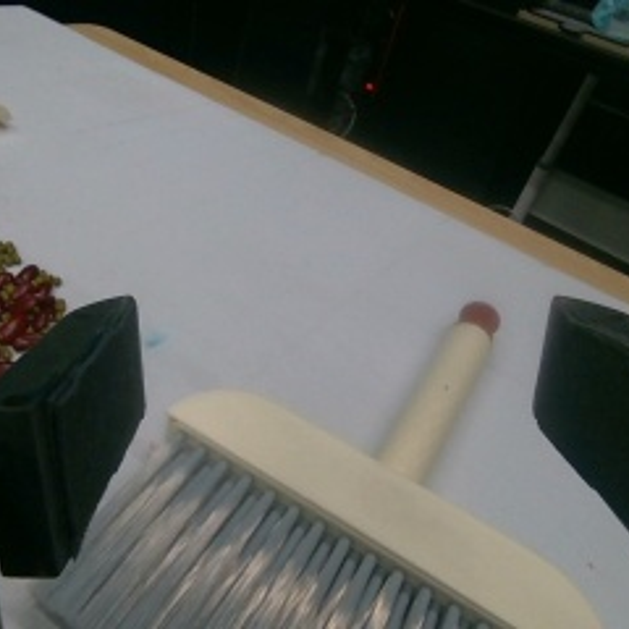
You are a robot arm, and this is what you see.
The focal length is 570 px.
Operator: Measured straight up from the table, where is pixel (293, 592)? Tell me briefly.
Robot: Pixel (293, 592) is 0.000 m above the table.
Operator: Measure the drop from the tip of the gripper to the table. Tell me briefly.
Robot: To bring its tips level with the table, the hand must descend 0.111 m.
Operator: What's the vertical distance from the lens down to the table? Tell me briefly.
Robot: The lens's height over the table is 0.182 m.
